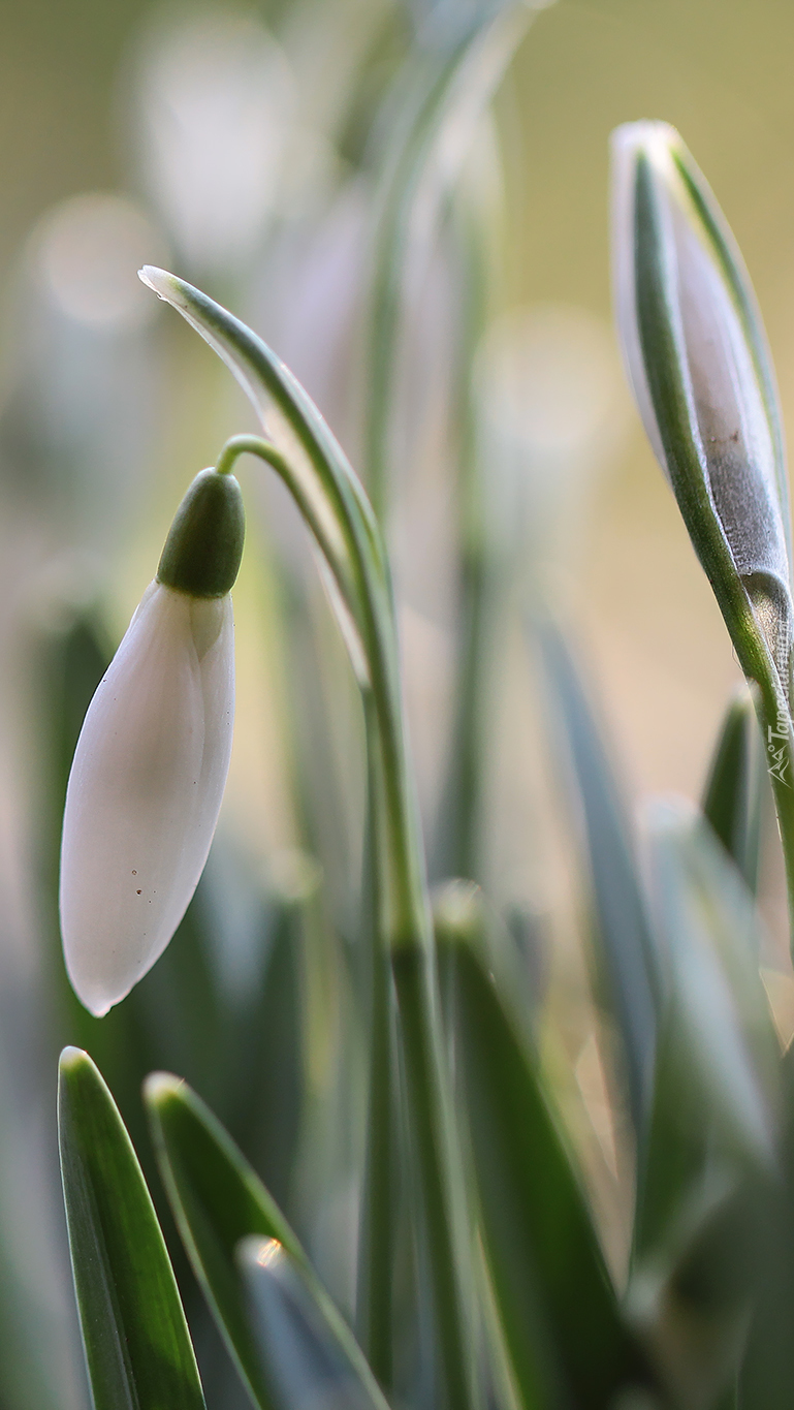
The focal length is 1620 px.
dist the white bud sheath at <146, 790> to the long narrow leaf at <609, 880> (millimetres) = 52
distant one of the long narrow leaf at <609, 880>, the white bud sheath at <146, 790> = long narrow leaf
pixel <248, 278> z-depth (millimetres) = 137
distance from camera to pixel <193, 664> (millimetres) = 71
